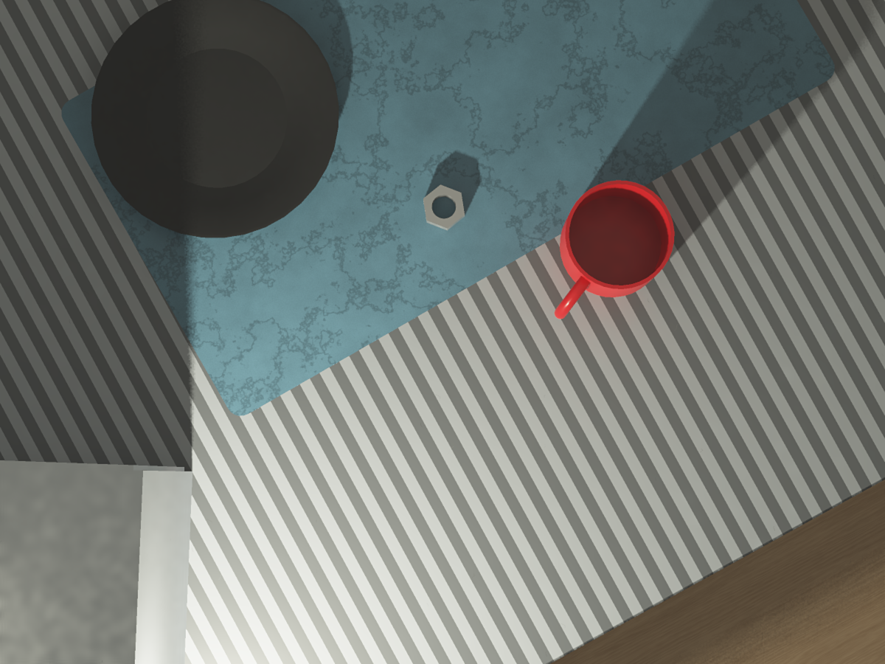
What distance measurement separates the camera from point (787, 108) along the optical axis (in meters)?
2.119

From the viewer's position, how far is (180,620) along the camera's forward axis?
2.042m

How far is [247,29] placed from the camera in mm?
2109

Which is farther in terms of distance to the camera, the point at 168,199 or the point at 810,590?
the point at 810,590

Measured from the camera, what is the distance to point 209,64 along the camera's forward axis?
211.5cm

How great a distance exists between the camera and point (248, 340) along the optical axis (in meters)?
2.106

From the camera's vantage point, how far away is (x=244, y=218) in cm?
209.4

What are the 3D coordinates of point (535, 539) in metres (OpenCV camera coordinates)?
(0.078, 0.173, 2.097)

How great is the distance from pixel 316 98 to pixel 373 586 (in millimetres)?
410

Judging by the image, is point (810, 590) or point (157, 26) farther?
point (810, 590)

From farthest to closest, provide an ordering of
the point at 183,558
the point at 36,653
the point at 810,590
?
the point at 810,590 > the point at 183,558 > the point at 36,653

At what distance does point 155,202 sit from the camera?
2.095 meters

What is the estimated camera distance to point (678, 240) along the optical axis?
2112mm

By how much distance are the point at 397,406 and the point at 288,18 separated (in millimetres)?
336

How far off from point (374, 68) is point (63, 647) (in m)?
0.615

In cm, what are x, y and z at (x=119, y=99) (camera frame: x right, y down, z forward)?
(-27.0, -19.4, 210.3)

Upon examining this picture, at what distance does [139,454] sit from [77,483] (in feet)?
1.158
